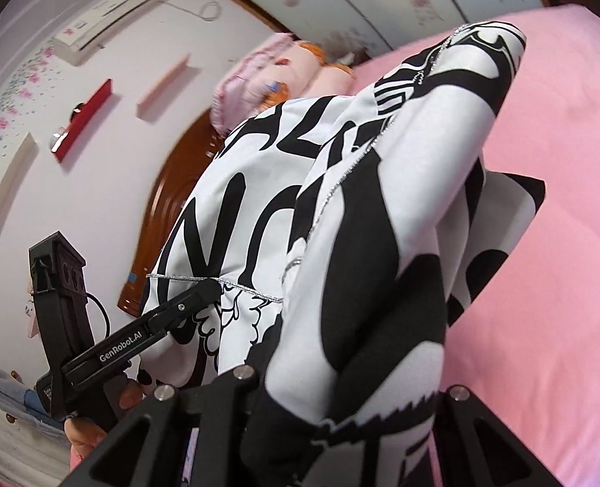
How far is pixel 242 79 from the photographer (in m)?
1.062

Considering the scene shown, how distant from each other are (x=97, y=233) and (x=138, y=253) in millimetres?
268

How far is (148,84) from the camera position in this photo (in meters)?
1.249

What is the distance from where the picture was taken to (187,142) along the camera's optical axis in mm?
1308

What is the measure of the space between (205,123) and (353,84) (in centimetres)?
86.9

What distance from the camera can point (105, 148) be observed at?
112.0 cm

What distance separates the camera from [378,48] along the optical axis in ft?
5.910

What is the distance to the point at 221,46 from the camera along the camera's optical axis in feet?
5.095

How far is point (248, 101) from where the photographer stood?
1124 mm

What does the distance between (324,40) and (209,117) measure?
150.4 centimetres

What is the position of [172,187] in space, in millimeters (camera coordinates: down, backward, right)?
(-300, -1270, -679)

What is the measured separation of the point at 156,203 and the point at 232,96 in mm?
667

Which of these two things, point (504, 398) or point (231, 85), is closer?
point (504, 398)

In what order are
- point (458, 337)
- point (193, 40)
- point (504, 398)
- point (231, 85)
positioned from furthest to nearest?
point (193, 40)
point (231, 85)
point (458, 337)
point (504, 398)

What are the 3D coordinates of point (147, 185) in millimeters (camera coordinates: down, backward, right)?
(-326, -1278, -852)

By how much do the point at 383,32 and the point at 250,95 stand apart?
1498 millimetres

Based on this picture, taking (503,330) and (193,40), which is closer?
(503,330)

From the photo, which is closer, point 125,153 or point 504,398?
point 504,398

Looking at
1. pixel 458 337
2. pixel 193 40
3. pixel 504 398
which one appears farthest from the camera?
pixel 193 40

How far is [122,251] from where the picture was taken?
3.867 feet

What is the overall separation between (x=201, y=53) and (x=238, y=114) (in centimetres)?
89.4

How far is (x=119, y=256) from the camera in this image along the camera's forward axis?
116.6 centimetres

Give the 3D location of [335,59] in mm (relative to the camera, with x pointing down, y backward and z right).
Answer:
(-1797, -2100, 324)
